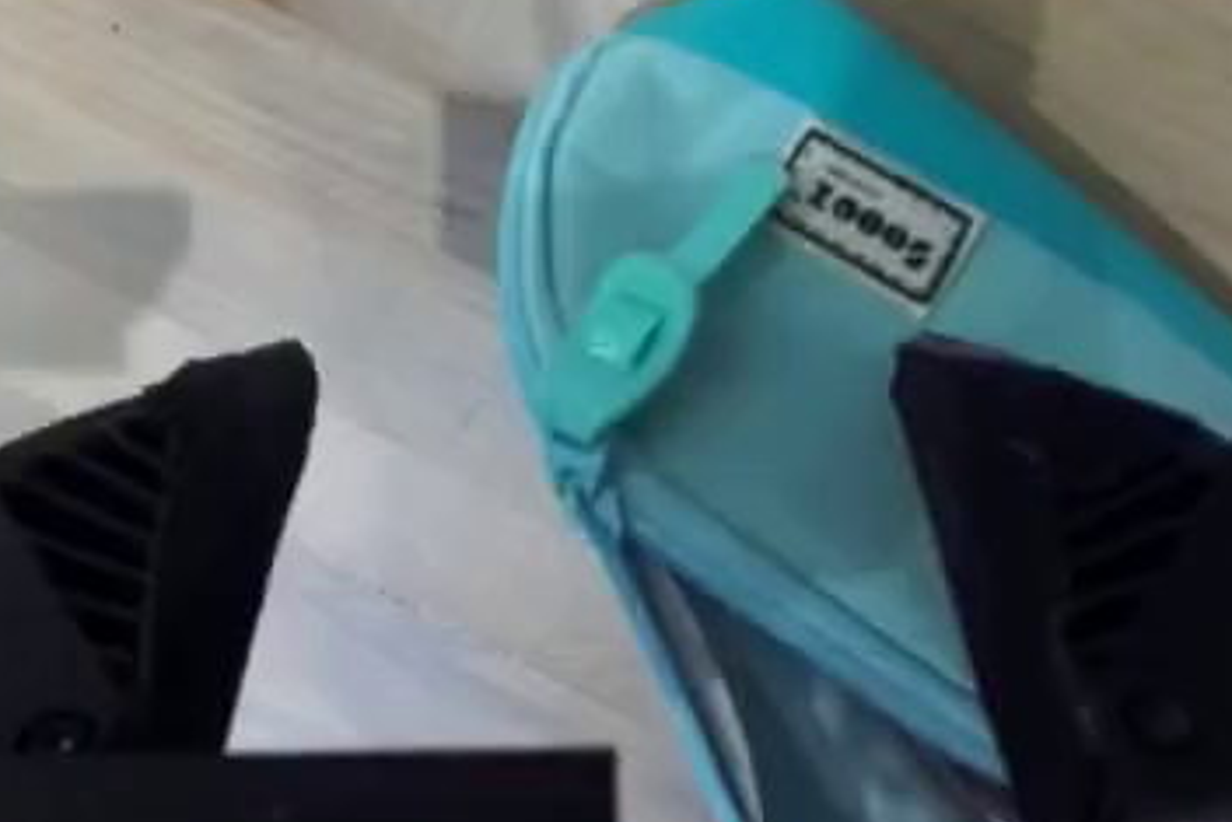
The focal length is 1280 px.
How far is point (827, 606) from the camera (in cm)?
19.0
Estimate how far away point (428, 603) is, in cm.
34.1
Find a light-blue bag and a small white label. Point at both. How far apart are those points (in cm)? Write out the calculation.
Light-blue bag: pixel (778, 211), depth ≈ 20.7 cm
Small white label: pixel (887, 229), depth ≈ 20.7 cm
Gap in the image plane ≈ 1.8 cm
Depth gap = 20.7 − 20.7 = 0.0 cm
Total distance = √(gap in the image plane² + depth gap²) = √(1.8² + 0.0²) = 1.8 cm
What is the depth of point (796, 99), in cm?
21.5
